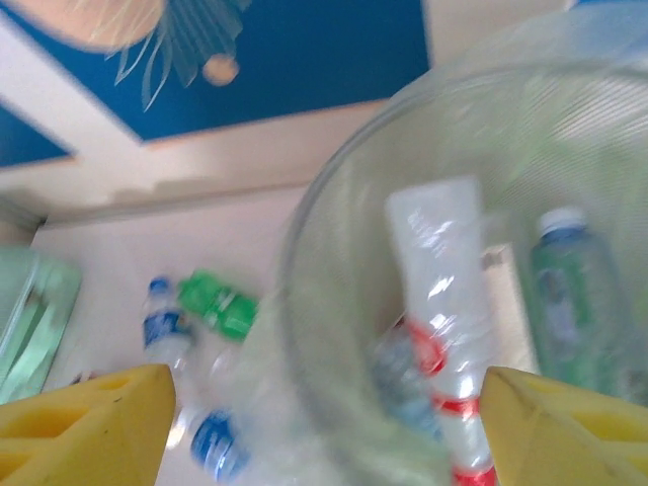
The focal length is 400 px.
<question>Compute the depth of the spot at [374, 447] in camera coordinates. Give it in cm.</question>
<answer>That's 18.4 centimetres.</answer>
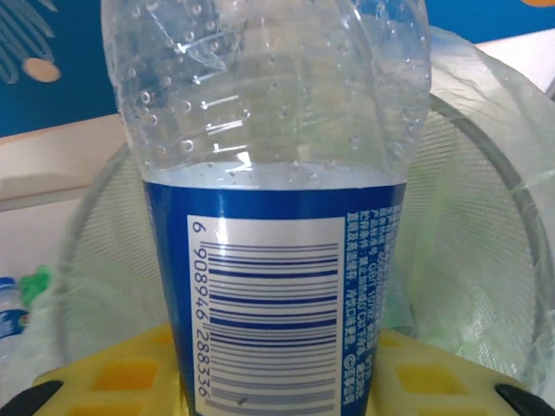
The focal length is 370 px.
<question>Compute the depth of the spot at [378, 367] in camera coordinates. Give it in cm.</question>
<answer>That's 6.9 centimetres.</answer>
